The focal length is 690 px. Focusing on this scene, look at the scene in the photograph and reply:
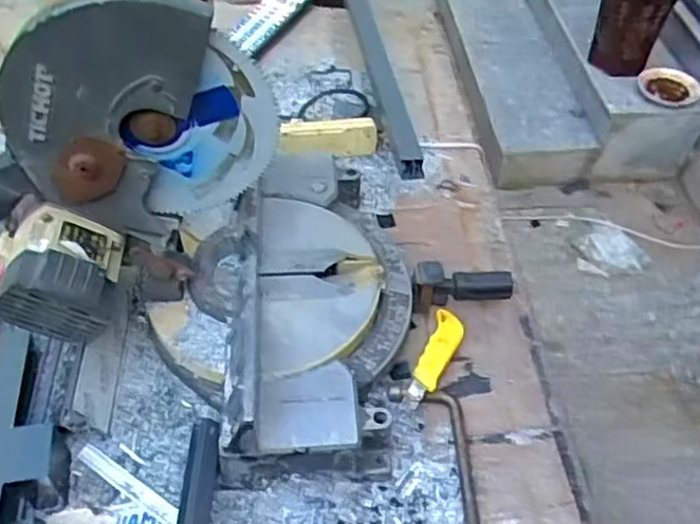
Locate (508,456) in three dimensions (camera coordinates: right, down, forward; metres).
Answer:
(0.181, 0.224, 0.795)

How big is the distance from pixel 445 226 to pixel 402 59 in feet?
1.461

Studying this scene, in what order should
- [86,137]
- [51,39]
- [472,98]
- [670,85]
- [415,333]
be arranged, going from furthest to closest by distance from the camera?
[472,98], [670,85], [415,333], [86,137], [51,39]

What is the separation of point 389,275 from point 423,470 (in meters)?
0.250

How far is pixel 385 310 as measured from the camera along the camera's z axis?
0.869 meters

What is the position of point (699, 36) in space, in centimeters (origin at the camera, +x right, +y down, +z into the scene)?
(115.7, -74.7, 229.4)

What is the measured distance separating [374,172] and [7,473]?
0.688 meters

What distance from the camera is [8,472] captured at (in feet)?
2.328

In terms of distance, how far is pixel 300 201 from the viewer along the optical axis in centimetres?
99.2

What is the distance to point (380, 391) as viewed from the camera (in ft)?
2.734

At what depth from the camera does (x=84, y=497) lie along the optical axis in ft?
2.471

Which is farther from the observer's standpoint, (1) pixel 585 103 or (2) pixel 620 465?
(1) pixel 585 103

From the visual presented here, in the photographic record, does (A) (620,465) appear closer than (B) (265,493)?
No

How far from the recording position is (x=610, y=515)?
1.475 metres

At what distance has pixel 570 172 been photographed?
2.230 metres

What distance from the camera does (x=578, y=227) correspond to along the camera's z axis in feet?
6.729

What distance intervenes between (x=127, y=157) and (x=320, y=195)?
34.3 cm

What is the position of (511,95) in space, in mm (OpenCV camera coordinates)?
(553, -571, 2378)

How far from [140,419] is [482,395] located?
0.410 meters

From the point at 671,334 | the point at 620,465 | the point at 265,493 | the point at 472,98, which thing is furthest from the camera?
the point at 472,98

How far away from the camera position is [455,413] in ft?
2.711

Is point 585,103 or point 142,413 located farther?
point 585,103

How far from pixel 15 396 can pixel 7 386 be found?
2.9 cm
